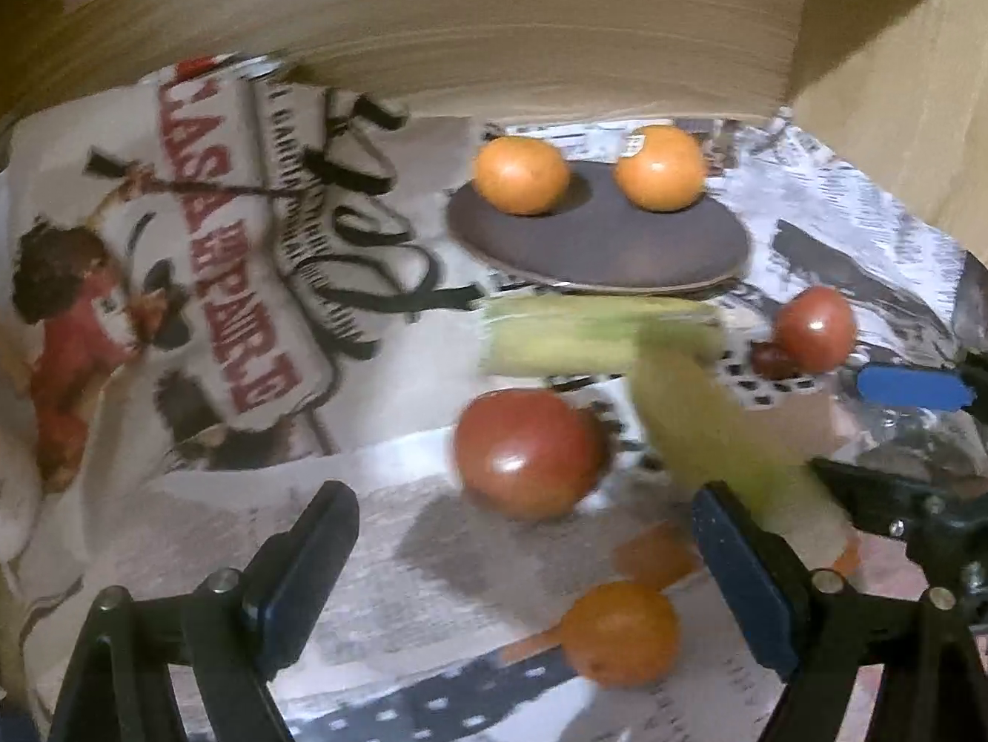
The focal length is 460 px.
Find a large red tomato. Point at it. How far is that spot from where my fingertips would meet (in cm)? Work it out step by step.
Where the fingertips would meet: at (525, 481), depth ≈ 13.1 cm
Large red tomato: at (526, 452), depth ≈ 13.7 cm
Ahead = object depth - fingertip depth = 13.7 - 13.1 = 0.6 cm
Right of the fingertips ≈ 0.0 cm
Down from the fingertips ≈ -0.8 cm
Distance = √(ahead² + right² + down²) = √(0.6² + 0.0² + (-0.8)²) = 1.0 cm
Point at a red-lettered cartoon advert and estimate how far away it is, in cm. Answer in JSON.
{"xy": [178, 300], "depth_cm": 21.3}
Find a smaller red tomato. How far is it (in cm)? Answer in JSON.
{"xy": [815, 329], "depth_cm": 19.1}
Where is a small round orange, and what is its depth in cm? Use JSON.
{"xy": [622, 634], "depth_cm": 10.5}
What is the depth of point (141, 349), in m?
0.199
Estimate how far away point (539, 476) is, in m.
0.135
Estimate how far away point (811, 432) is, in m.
0.184
